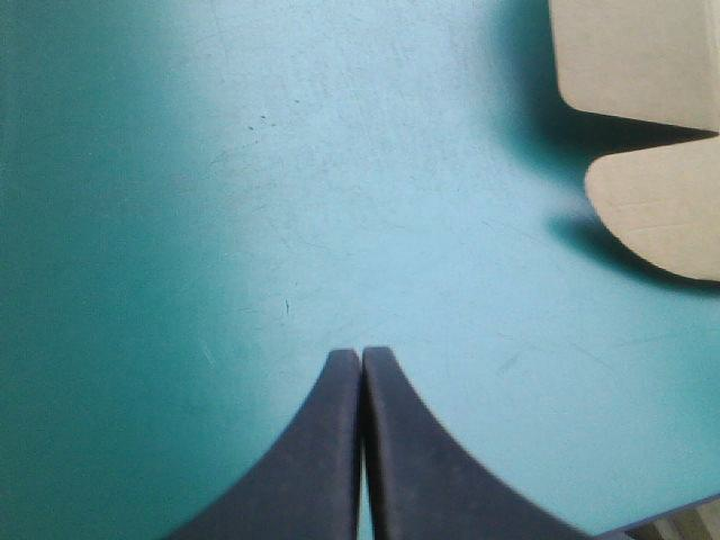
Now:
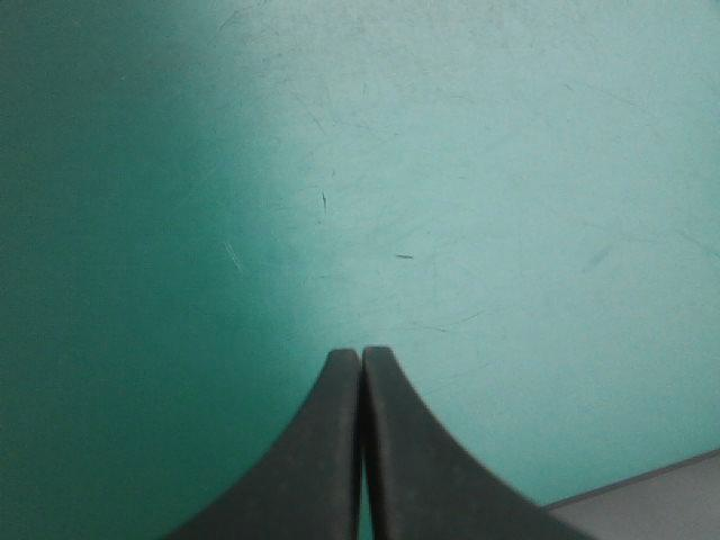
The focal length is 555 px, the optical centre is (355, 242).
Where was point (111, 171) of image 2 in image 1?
[108, 276]
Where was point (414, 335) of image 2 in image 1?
hidden
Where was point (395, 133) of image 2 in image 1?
[348, 253]
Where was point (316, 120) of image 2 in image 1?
[284, 240]
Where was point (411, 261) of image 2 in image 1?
hidden
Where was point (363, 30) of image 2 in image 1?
[326, 171]
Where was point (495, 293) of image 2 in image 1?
[425, 390]
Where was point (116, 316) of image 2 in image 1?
[100, 402]
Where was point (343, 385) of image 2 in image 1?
on the gripper
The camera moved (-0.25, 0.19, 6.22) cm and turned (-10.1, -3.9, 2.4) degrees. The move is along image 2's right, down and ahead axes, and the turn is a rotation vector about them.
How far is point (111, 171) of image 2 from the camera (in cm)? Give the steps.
Same point in image 1: (108, 276)
Lens distortion: small
Without the rotation = (108, 276) rotated by (10.1, 3.9, -2.4) degrees = (151, 188)
Disparity in x = 151 - 111 = 40 px
Pixels from centre = 151 - 355 = -204 px
Depth = (focal length × move right - pixels from centre × move ahead) / disparity = (555 × (-0.25) - (-204) × 6.22) / 40 = (-138.75 - (-1268.88)) / 40 = 1130.13 / 40 = 28.3 cm
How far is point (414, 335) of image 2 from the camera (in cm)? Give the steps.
Same point in image 1: hidden, so can't triangulate
Depth by eye ≈ 27.0 cm
